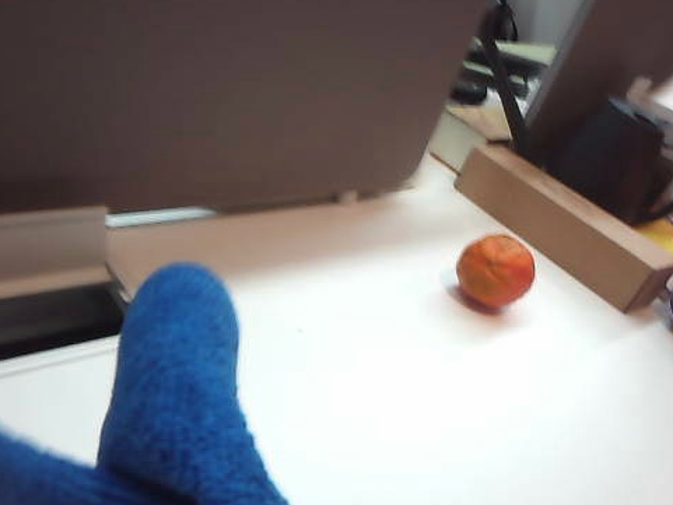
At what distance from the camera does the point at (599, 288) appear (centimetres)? 76.8 centimetres
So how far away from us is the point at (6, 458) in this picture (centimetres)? 14.0 centimetres
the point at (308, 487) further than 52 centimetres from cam no
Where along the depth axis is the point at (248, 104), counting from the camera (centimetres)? 57.8 centimetres
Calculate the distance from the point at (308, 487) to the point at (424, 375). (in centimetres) 17.0 centimetres
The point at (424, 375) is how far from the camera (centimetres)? 54.6 centimetres
